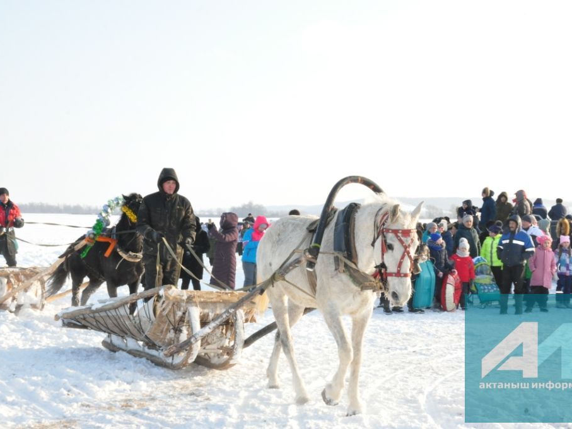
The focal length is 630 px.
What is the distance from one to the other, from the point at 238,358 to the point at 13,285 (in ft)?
15.0

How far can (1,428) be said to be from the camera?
455 cm

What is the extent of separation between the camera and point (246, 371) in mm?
6854

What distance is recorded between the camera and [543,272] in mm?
12614

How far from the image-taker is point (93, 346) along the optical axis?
24.6ft

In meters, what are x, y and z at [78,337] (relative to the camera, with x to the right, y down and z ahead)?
(-2.64, 1.56, 8.03)

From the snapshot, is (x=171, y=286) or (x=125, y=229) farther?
(x=125, y=229)

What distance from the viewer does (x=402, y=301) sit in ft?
16.3

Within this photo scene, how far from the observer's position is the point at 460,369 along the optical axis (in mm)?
7228

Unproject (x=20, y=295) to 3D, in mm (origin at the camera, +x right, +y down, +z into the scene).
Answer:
(-3873, 1183, 9203)

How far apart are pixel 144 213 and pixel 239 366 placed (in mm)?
2031

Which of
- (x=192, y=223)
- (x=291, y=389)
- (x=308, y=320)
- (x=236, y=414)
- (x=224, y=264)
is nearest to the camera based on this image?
(x=236, y=414)

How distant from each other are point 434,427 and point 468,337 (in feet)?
15.8

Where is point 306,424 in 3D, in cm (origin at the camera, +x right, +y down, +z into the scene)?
(16, 164, 496)

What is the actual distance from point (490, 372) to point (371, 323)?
375 cm

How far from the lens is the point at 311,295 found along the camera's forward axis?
5.97 m

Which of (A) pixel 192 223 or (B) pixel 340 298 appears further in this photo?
(A) pixel 192 223

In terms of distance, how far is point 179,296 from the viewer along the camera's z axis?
6.22 meters

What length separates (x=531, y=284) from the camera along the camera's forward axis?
1283cm

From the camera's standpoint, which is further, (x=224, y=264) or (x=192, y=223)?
(x=224, y=264)

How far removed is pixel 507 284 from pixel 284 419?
846 cm

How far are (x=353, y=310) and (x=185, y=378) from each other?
77.1 inches

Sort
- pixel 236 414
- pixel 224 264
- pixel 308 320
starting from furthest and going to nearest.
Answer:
pixel 224 264 → pixel 308 320 → pixel 236 414
